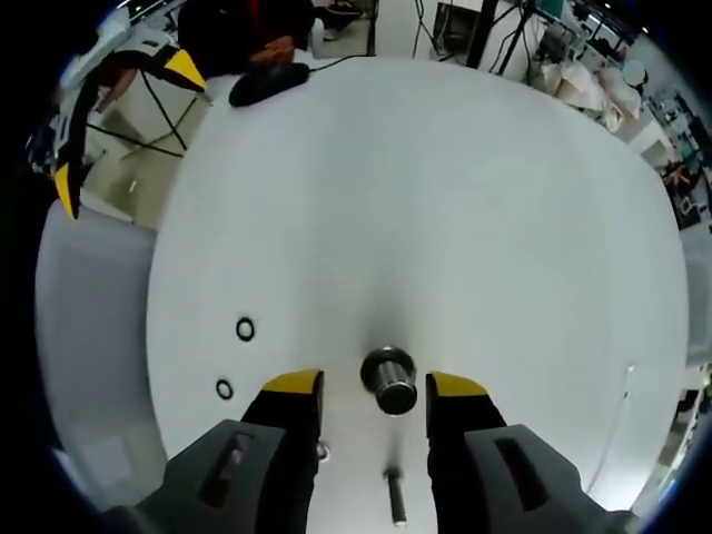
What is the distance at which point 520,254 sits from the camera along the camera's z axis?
0.565 ft

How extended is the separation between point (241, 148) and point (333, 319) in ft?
0.663

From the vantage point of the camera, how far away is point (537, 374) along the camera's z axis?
0.150 m

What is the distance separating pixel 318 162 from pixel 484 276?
0.171 meters

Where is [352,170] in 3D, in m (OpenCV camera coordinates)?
(-0.011, -0.087, 0.191)

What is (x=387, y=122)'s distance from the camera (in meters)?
0.202

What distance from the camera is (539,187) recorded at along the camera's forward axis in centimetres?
18.5

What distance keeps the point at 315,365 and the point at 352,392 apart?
0.109 feet

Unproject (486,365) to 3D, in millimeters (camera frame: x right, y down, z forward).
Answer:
(95, 73, 155)

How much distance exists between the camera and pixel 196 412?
15.1cm

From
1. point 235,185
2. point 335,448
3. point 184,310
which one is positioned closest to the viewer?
point 335,448

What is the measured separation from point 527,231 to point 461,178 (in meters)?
0.079

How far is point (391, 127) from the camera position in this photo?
0.658 feet

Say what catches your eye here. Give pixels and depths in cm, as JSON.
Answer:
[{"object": "large bolt", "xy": [389, 379], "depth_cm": 10.0}]

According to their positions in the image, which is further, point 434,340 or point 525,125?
point 525,125

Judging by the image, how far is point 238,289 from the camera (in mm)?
174

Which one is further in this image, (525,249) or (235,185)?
(235,185)

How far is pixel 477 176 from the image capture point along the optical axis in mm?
188
